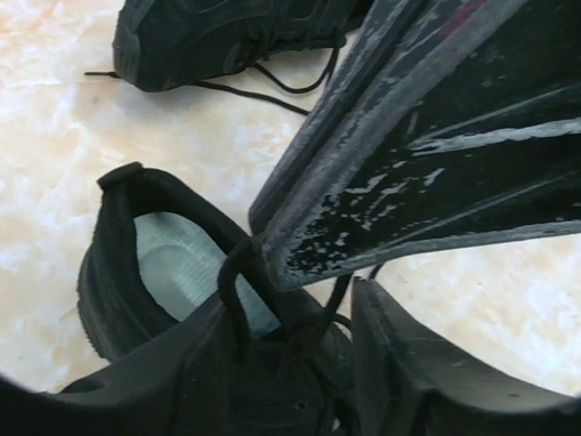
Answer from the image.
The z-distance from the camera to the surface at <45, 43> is 385 mm.
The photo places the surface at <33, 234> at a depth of 306 mm.
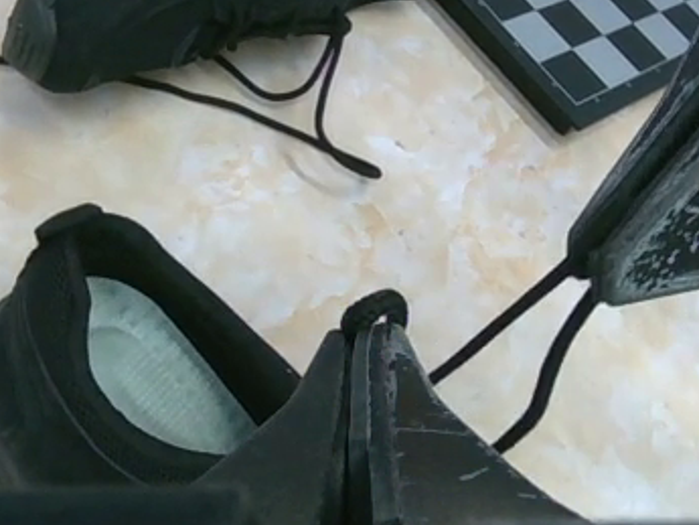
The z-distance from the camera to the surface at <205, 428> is 299 mm.
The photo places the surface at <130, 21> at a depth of 358 mm.
